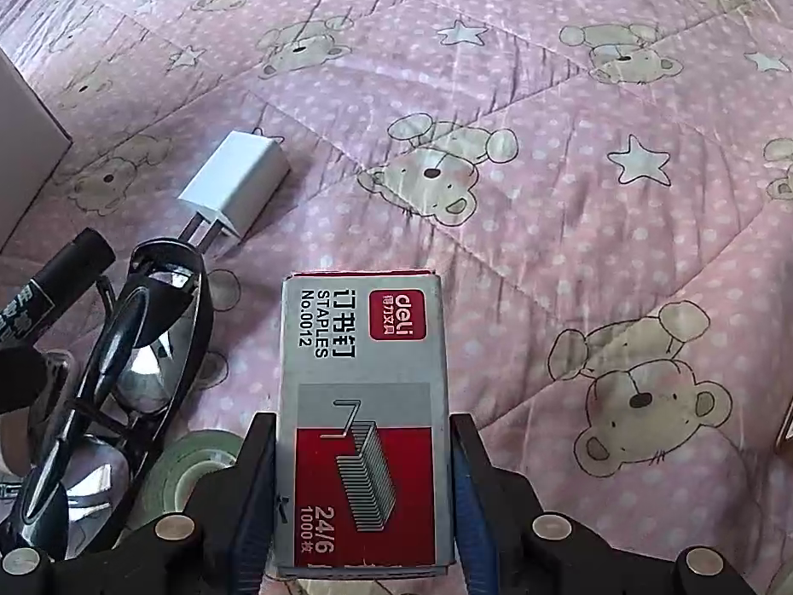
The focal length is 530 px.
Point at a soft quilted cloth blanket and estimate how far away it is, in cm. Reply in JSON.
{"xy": [691, 143], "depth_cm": 19.5}
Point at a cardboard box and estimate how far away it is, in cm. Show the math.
Location: (363, 447)
Edge pixels: (278, 425), (448, 425)
Size in the image = 448 - 278 = 170 px
Real size ≈ 3.6 cm
Depth = focal length × real size / size in the image = 530 × 3.6 / 170 = 11.2 cm
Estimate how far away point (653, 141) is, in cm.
19.9
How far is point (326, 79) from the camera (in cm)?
25.9
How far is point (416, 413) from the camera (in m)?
0.110
